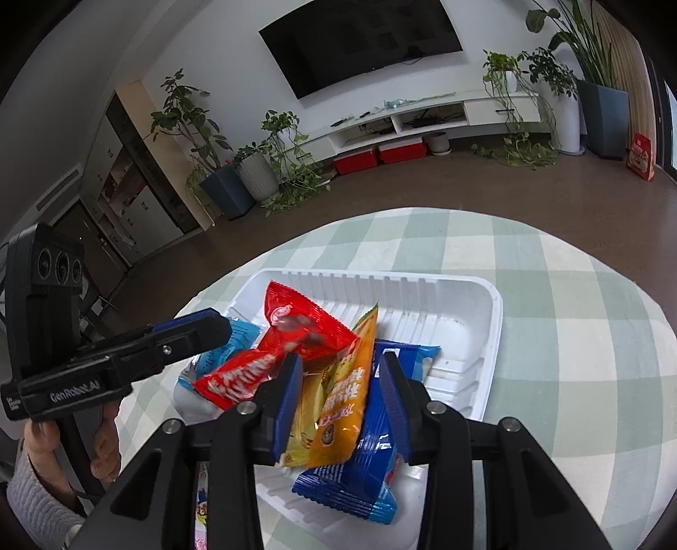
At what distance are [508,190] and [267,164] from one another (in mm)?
1899

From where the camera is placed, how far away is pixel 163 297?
2.032 metres

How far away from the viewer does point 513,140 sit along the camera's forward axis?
1168 mm

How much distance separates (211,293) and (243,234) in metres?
1.804

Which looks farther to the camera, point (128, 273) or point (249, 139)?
point (128, 273)

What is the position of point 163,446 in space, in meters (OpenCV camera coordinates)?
(-0.047, 0.041, 0.049)

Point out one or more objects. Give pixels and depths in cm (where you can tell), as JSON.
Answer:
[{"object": "red packet", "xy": [296, 334], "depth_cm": 17.0}, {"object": "green checked tablecloth", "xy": [571, 296]}, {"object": "dark blue packet", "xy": [372, 461], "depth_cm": 11.0}, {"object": "orange snack packet", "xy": [347, 406], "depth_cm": 12.9}]

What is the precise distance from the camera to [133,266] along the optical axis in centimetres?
408.4

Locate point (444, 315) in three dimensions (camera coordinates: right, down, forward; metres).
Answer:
(0.082, 0.017, 0.191)

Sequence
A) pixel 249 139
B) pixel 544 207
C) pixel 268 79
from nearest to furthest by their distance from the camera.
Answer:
pixel 544 207
pixel 268 79
pixel 249 139

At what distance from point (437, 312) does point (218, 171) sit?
98.19 inches

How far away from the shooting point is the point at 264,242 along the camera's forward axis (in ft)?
5.771

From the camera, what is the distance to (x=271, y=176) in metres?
2.106

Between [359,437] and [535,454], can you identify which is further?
[359,437]

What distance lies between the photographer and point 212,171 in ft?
7.146

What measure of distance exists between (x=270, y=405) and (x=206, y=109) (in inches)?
113.78

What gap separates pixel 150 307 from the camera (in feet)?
6.675

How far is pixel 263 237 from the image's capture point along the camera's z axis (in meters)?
1.808
